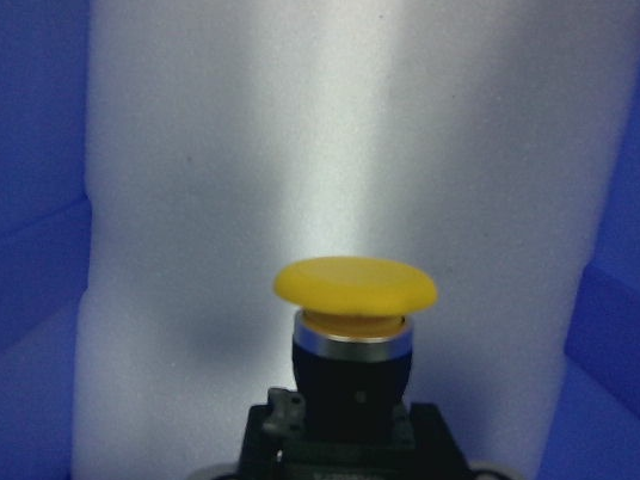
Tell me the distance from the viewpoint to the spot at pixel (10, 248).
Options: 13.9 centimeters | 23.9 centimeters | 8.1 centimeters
13.9 centimeters
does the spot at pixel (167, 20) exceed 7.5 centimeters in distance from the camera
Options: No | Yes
Yes
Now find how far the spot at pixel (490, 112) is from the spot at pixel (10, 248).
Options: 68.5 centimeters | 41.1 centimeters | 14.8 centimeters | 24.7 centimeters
14.8 centimeters
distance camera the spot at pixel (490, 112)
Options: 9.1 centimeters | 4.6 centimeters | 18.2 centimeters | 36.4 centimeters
18.2 centimeters
